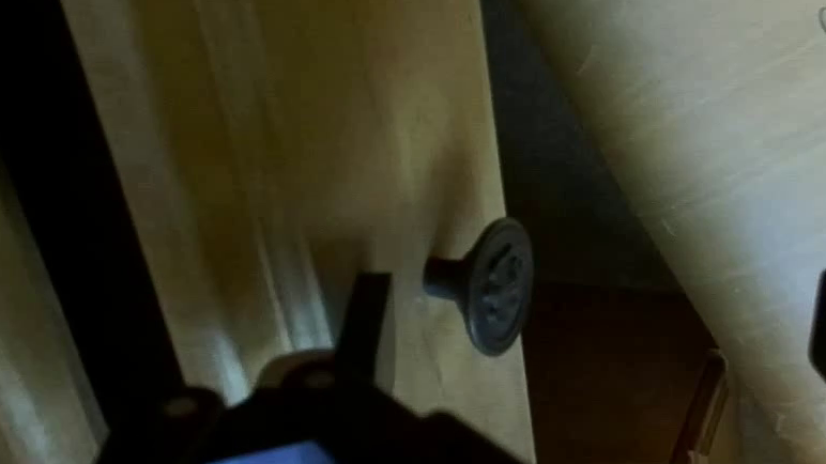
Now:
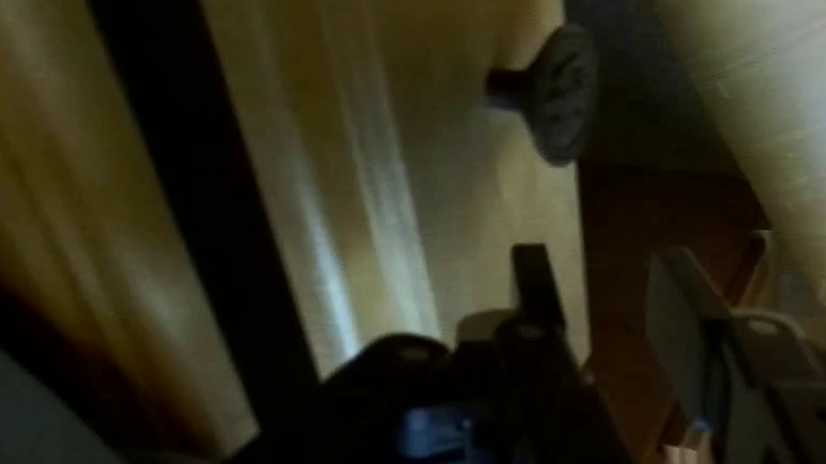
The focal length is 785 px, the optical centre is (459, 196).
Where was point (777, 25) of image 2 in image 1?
[715, 167]
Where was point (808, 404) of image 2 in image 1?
on the gripper
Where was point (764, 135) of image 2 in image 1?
[711, 271]
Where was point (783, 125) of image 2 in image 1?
[729, 262]
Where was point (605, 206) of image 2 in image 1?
[564, 328]
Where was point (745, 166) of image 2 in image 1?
[695, 300]
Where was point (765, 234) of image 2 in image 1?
[724, 354]
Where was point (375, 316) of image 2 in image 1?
out of view
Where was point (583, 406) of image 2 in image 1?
on the gripper
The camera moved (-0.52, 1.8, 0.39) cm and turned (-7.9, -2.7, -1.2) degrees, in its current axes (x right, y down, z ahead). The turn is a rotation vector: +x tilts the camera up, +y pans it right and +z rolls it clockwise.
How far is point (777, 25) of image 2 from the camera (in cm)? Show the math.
Same point in image 1: (715, 167)
Lens distortion: small
Without the rotation = (715, 167) rotated by (7.9, 2.7, 1.2) degrees = (762, 62)
Parallax in y = 62 - 25 = 37 px
Pixels from centre = 62 - 196 = -134 px
Depth = (focal length * move down - pixels from centre * move ahead) / parallax = (785 * 1.8 - (-134) * 0.39) / 37 = (1413 - (-52.26)) / 37 = 1465.26 / 37 = 39.6 cm
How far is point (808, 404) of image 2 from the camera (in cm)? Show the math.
Same point in image 1: it moves with the camera, so can't triangulate
Estimated depth: about 10.0 cm
